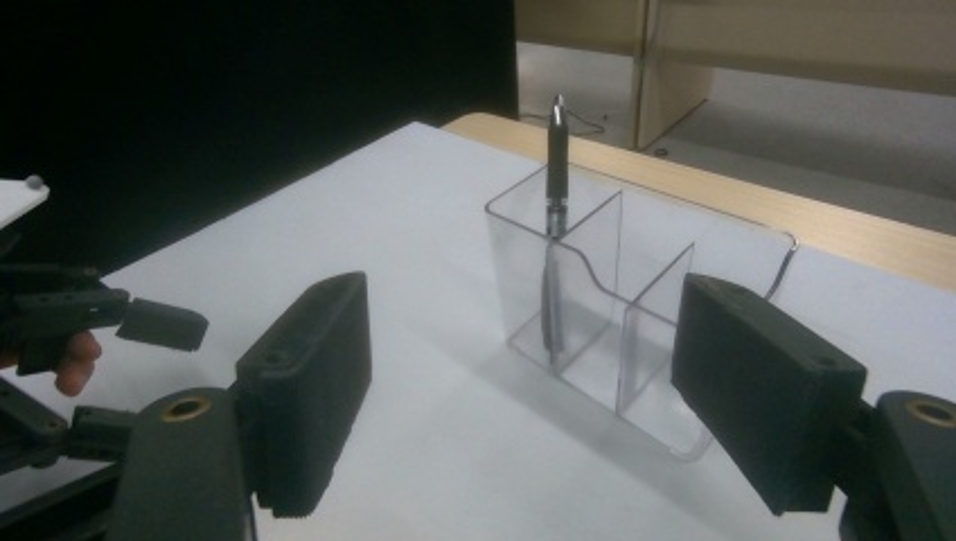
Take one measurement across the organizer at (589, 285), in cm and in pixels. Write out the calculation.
Physical size ≈ 11.4 cm
Edge pixels: (571, 385), (657, 191)
Size in pixels = √((657 − 571)² + (385 − 191)²) = 212 px
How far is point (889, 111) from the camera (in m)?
1.874
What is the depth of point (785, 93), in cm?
209.8
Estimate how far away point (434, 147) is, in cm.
53.5
